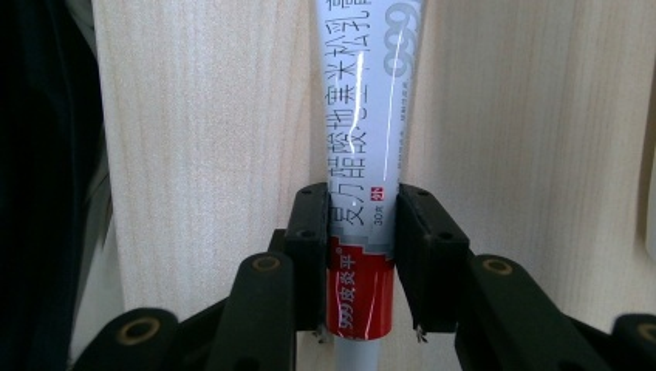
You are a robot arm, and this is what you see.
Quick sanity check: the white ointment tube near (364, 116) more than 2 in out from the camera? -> Yes
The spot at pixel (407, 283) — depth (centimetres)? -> 8.1 cm
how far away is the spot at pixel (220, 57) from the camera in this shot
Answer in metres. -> 0.105 m
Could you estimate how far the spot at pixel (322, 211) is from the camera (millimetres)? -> 81 mm
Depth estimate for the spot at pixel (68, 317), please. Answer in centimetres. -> 19.7 cm
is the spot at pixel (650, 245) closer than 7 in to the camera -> Yes
